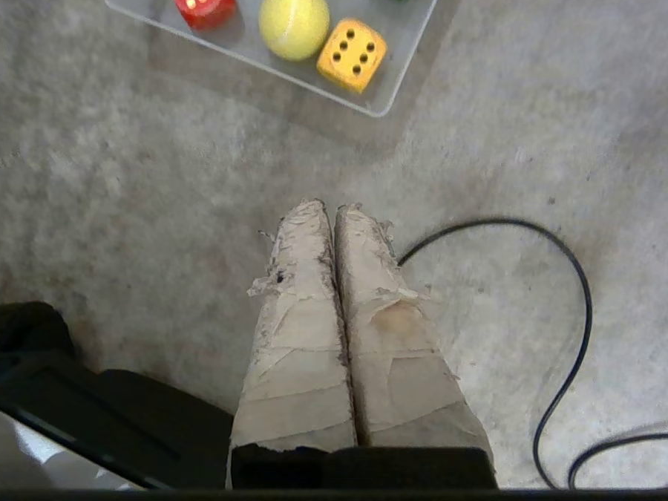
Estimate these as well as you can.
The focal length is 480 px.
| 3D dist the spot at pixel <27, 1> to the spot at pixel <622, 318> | 731 mm. |
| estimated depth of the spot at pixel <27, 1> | 464 mm. |
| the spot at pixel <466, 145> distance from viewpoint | 513 mm. |
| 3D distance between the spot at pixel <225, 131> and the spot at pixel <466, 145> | 255 mm. |
